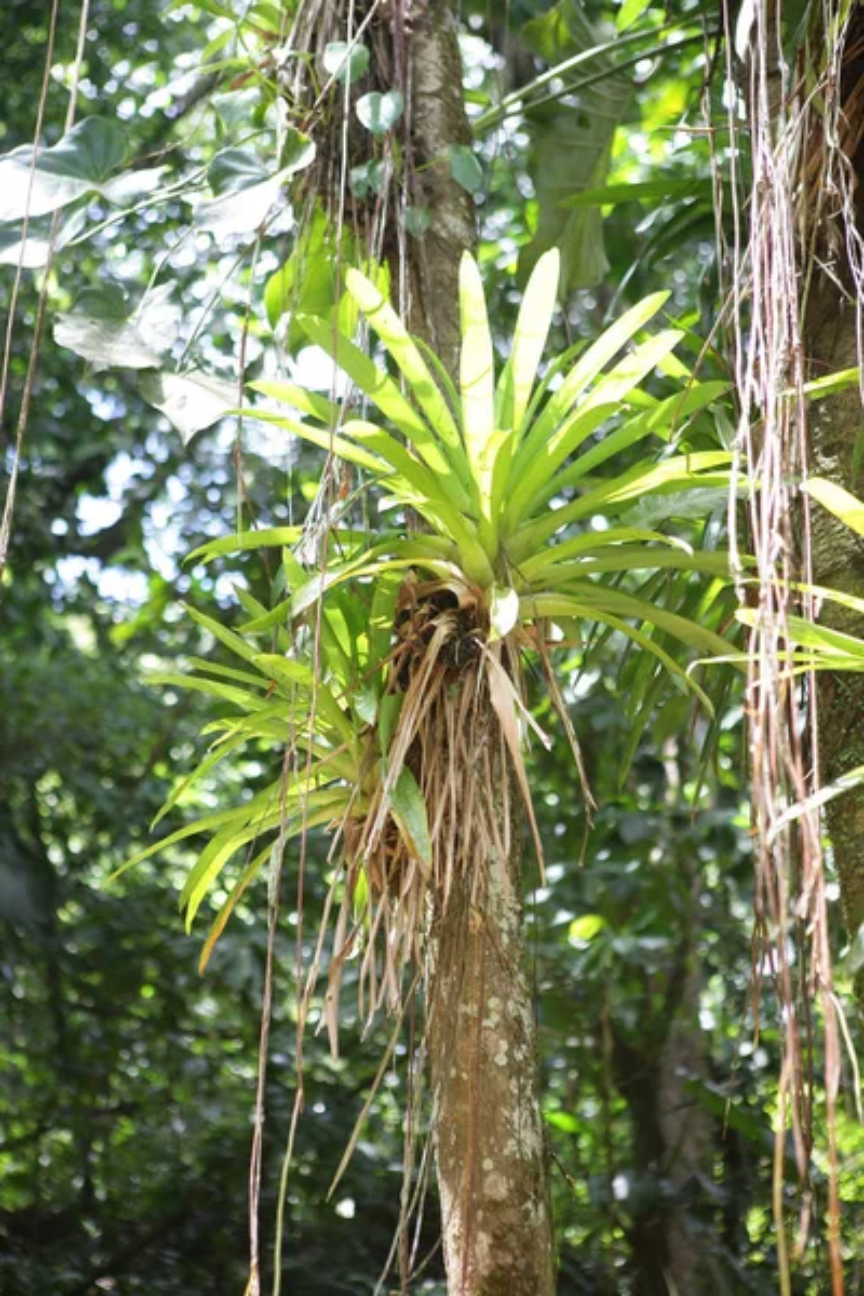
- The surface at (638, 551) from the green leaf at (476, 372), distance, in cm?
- Approx. 31.7 cm
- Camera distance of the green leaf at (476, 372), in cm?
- Approx. 294.0 cm
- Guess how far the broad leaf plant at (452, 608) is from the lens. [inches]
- Approx. 120.3 in
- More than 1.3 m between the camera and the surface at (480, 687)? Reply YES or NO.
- YES
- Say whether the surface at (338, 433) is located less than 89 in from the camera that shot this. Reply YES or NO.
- NO
